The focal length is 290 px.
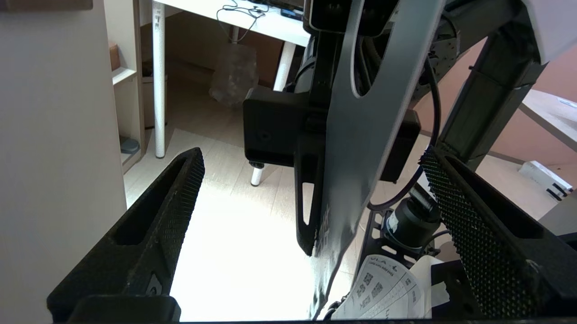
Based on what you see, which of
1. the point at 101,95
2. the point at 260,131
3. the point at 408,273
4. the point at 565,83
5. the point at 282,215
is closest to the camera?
the point at 260,131

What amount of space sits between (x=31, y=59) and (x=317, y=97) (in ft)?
0.893

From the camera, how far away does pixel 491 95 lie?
15.77 inches

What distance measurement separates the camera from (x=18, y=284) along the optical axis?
1.176 feet

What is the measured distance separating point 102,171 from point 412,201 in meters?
0.507

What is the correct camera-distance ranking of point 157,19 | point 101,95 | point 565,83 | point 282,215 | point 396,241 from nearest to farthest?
point 101,95 → point 396,241 → point 157,19 → point 282,215 → point 565,83

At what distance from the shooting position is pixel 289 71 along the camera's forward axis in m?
1.133

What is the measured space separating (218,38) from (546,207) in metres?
2.541

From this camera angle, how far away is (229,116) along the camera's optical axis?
1769mm

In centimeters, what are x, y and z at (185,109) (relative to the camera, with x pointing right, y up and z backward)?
(-59.3, 34.0, -169.5)

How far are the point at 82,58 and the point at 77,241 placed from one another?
0.862ft

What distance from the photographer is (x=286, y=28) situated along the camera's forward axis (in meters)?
0.960

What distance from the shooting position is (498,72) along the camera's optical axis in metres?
0.386

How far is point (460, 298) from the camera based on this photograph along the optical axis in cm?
22.8

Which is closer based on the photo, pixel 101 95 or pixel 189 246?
pixel 101 95

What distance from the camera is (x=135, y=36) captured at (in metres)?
1.010

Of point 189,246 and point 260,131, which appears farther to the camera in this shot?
point 189,246

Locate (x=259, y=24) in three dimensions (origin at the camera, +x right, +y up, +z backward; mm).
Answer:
(-92, 457, -926)

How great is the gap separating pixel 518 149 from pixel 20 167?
2950mm

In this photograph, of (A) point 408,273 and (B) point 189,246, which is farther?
(B) point 189,246

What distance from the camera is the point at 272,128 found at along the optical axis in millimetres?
191

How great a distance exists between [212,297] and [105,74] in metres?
0.813

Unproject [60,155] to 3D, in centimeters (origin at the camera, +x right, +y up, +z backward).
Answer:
(-26.3, 1.4, -33.5)
